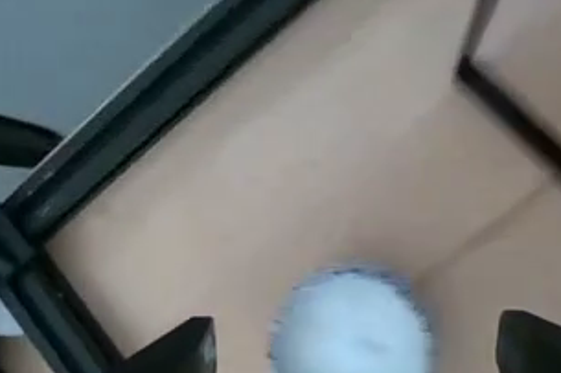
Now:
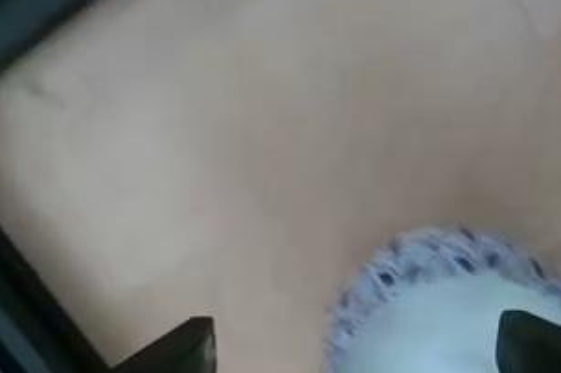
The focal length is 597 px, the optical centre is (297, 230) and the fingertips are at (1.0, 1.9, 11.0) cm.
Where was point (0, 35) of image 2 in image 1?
[84, 180]
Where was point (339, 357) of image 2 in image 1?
[273, 338]
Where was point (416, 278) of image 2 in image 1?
[325, 290]
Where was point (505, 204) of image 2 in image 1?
[380, 249]
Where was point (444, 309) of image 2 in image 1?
[340, 307]
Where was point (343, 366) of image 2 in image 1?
[277, 345]
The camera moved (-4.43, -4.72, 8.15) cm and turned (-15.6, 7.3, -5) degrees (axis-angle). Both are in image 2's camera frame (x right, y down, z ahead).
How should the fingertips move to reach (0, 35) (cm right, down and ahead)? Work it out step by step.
Same point in image 1: (84, 180)
Lens distortion: small
Without the rotation = (84, 180) rotated by (15.6, -7.3, 5) degrees = (-12, -25)
Parallax in y = -25 - 35 = -60 px
Pixels from centre = -25 - 230 = -255 px
Depth = (focal length * move down - pixels from centre * move ahead) / parallax = (597 * (-4.72) - (-255) * 8.15) / (-60) = (-2817.84 - (-2078.25)) / (-60) = -739.59 / (-60) = 12.3 cm
Right of the camera = (x - centre x) * depth / focal length = (0 - 297) * 12.3 / 597 = -6.1 cm
Down from the camera = (y - centre y) * depth / focal length = (35 - 230) * 12.3 / 597 = -4.0 cm
From the fingertips = (right, down, depth) - fingertips = (-6.1, -4.0, 12.3) - (1.0, 1.9, 11.0) = (-7.1, -5.9, 1.3) cm
Is that point where the fingertips would close? no
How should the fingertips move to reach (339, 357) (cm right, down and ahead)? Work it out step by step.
Same point in image 1: (273, 338)
Lens distortion: small
Without the rotation = (273, 338) rotated by (15.6, -7.3, 5) degrees = (194, 169)
Parallax in y = 169 - 357 = -188 px
Pixels from centre = 169 - 230 = -61 px
Depth = (focal length * move down - pixels from centre * move ahead) / parallax = (597 * (-4.72) - (-61) * 8.15) / (-188) = (-2817.84 - (-497.15)) / (-188) = -2320.69 / (-188) = 12.3 cm
Right of the camera = (x - centre x) * depth / focal length = (339 - 297) * 12.3 / 597 = 0.9 cm
Down from the camera = (y - centre y) * depth / focal length = (357 - 230) * 12.3 / 597 = 2.6 cm
From the fingertips = (right, down, depth) - fingertips = (0.9, 2.6, 12.3) - (1.0, 1.9, 11.0) = (-0.1, 0.7, 1.3) cm
Is that point where the fingertips would close? maybe
